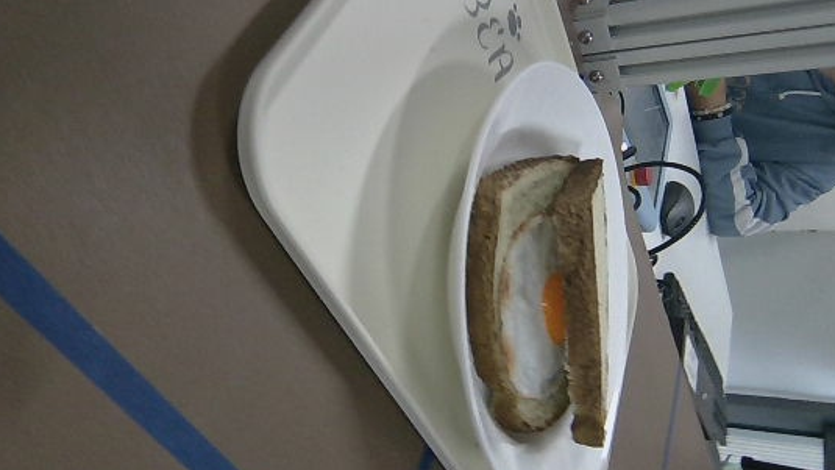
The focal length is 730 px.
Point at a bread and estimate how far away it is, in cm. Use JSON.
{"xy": [553, 194], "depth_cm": 35.0}
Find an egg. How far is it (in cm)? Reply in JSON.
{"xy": [531, 284], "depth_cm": 34.3}
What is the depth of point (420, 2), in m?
0.318
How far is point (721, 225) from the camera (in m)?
1.320
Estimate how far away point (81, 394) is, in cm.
17.7
